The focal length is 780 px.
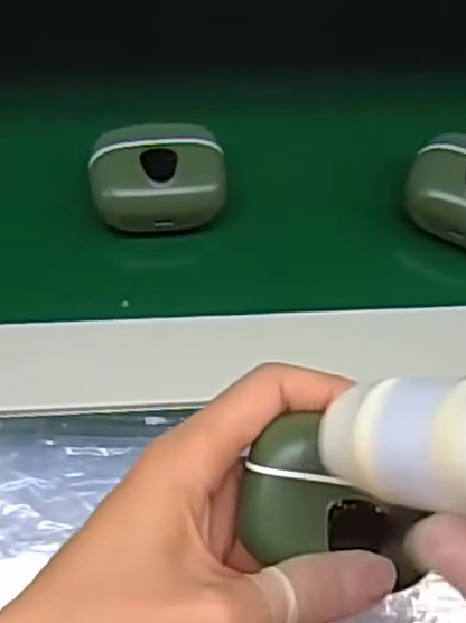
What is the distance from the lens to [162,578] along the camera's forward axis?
180 mm

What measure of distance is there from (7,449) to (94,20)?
2.602 ft

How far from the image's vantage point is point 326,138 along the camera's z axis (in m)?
1.075

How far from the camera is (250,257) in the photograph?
113.6 cm

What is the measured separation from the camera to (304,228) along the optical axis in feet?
3.678

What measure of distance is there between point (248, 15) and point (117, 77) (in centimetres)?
17.1

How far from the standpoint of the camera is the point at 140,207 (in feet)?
1.150

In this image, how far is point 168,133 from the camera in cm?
36.6

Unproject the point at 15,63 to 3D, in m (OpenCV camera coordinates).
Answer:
(-0.252, -0.278, 0.953)

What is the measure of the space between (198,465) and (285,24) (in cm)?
90.3

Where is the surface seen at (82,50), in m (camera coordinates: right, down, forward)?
(-0.181, -0.300, 0.990)

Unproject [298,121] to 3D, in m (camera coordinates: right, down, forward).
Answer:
(0.081, -0.235, 1.072)

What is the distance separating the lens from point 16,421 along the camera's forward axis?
300mm

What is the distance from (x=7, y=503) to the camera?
0.918 ft

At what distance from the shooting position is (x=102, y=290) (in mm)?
1076
